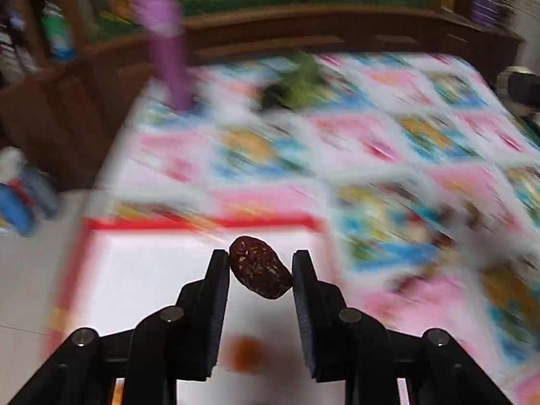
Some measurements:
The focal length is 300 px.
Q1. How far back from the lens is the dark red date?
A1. 11.7 centimetres.

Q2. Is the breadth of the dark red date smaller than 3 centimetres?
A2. Yes.

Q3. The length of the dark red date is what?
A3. 3.0 centimetres.

